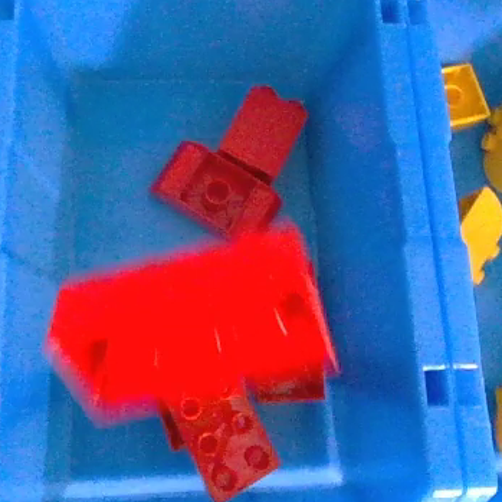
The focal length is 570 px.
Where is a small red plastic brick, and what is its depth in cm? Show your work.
Pixel: (226, 439)
Opposite edges: (205, 398), (248, 485)
Span in the image = √((248 − 205)² + (485 − 398)²) = 97 px
Real span ≈ 3.8 cm
Depth = focal length × real span / span in the image = 570 × 3.8 / 97 = 22.3 cm
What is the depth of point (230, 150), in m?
0.279
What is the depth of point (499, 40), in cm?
28.5
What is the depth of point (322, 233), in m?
0.284
